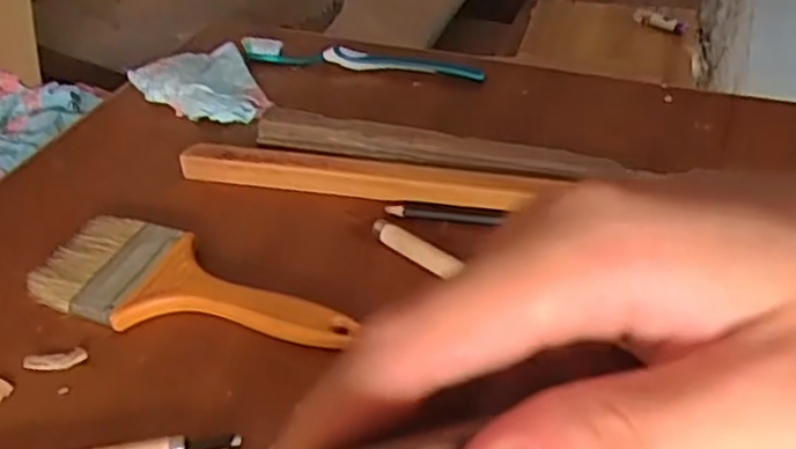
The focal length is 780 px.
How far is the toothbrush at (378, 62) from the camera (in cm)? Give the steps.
Edges: (242, 48), (484, 73)
Actual size across the line of sight ≈ 18.4 cm
Apparent size = √((484 - 242)² + (73 - 48)²) = 243 px
Distance from the camera = focal length × actual size / apparent size = 780 × 18.4 / 243 = 59.1 cm
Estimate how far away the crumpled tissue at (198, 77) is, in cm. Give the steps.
Edges: (127, 73), (270, 104)
Actual size across the line of sight ≈ 10.7 cm
Apparent size = √((270 - 127)² + (104 - 73)²) = 146 px
Distance from the camera = focal length × actual size / apparent size = 780 × 10.7 / 146 = 57.2 cm
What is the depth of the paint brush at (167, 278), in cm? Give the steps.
Edges: (48, 257), (358, 328)
Actual size across the line of sight ≈ 16.8 cm
Apparent size = √((358 - 48)² + (328 - 257)²) = 318 px
Distance from the camera = focal length × actual size / apparent size = 780 × 16.8 / 318 = 41.2 cm
